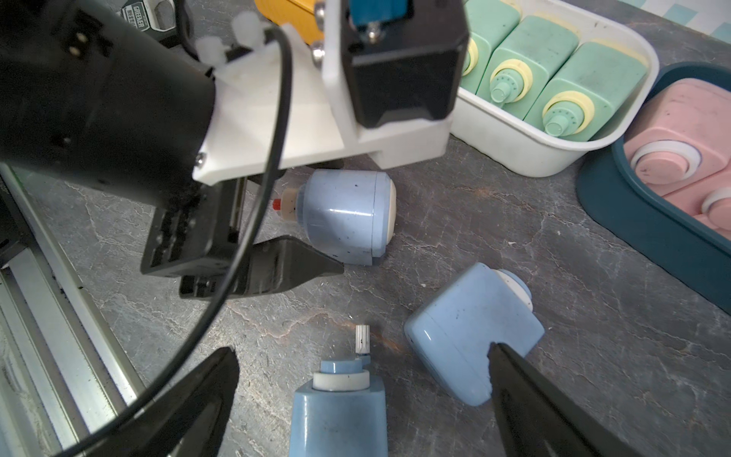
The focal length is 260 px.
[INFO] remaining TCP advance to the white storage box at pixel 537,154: 17.1 cm
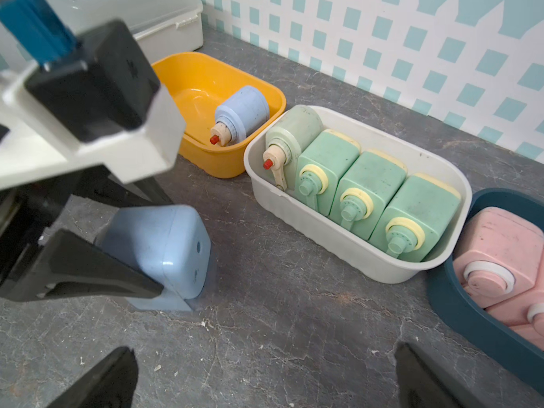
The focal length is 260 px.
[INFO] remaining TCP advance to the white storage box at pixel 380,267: 15.7 cm
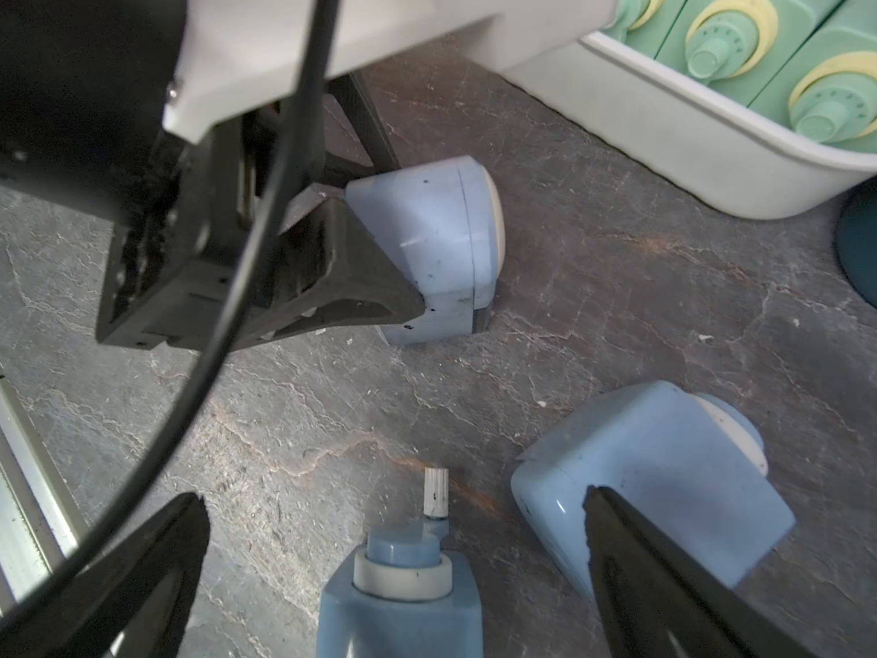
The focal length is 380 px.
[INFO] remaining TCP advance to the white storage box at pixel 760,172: 13.4 cm
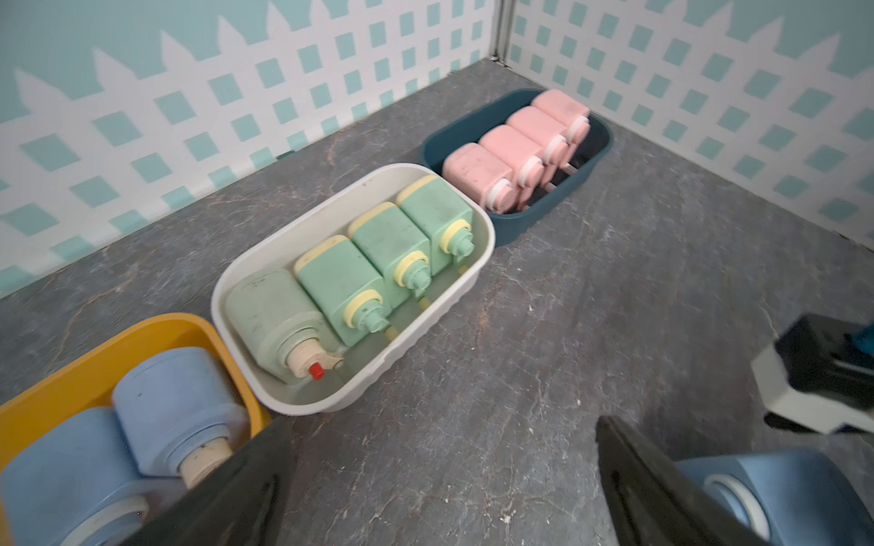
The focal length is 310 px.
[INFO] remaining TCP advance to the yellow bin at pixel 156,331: 13.7 cm
